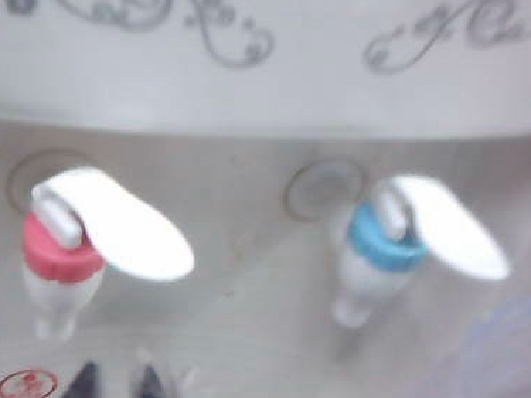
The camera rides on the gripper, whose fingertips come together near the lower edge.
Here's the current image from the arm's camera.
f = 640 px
fingertips → the blue-collared tap at pixel x=377, y=255: 0.13 m
gap fingertips the vertical switch at pixel x=125, y=227: 0.06 m
